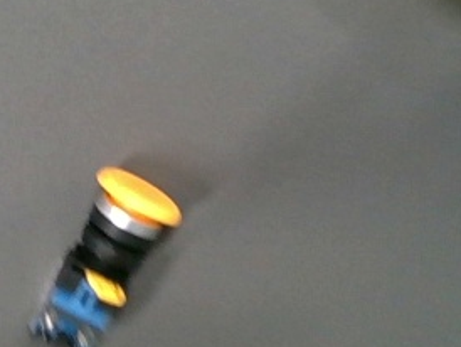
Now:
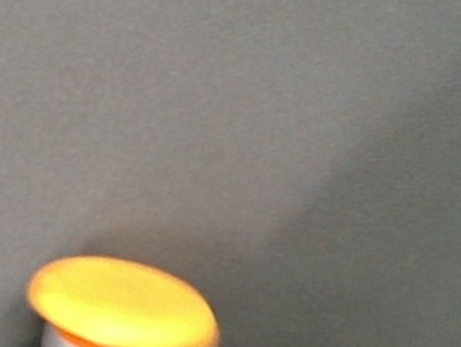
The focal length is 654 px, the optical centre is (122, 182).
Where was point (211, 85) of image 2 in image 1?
[158, 76]
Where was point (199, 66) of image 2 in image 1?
[152, 67]
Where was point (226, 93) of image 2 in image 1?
[166, 81]
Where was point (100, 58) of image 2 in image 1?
[101, 60]
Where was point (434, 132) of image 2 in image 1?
[275, 106]
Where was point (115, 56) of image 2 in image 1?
[109, 59]
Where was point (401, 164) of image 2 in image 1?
[257, 122]
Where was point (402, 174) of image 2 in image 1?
[257, 128]
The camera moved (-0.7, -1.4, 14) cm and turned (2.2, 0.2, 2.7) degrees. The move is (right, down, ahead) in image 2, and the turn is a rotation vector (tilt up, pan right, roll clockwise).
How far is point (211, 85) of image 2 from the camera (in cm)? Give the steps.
Same point in image 1: (158, 76)
Lens distortion: small
Corrected for the turn = (158, 76) rotated by (-2.2, -0.2, -2.7) degrees = (151, 100)
Parallax in x = 151 − 211 = -60 px
Pixels from centre = 151 − 122 = 29 px
Depth = (focal length × move right − pixels from centre × move ahead) ÷ parallax = (654 × (-0.7) − 29 × 14) ÷ (-60) = (-457.8 − 406) ÷ (-60) = -863.8 ÷ (-60) = 14.4 cm
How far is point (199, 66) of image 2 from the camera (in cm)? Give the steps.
Same point in image 1: (152, 67)
Lens distortion: small
Corrected for the turn = (152, 67) rotated by (-2.2, -0.2, -2.7) degrees = (145, 92)
Parallax in x = 145 − 199 = -54 px
Pixels from centre = 145 − 122 = 23 px
Depth = (focal length × move right − pixels from centre × move ahead) ÷ parallax = (654 × (-0.7) − 23 × 14) ÷ (-54) = (-457.8 − 322) ÷ (-54) = -779.8 ÷ (-54) = 14.4 cm
